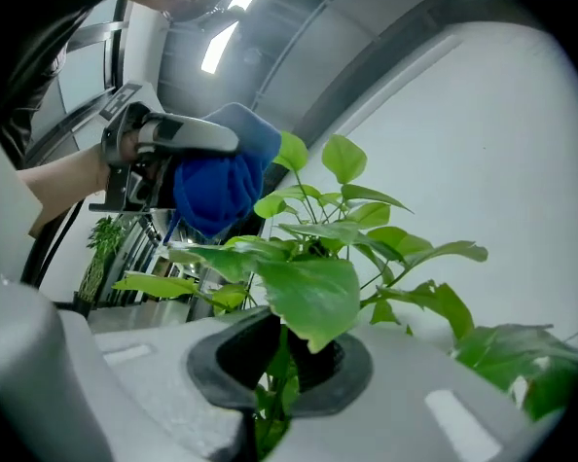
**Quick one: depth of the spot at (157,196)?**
135 mm

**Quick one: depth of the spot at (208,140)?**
108 mm

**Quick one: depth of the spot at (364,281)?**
556 mm

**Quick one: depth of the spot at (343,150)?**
251 mm

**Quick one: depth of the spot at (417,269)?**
393 mm

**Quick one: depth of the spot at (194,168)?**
114 mm

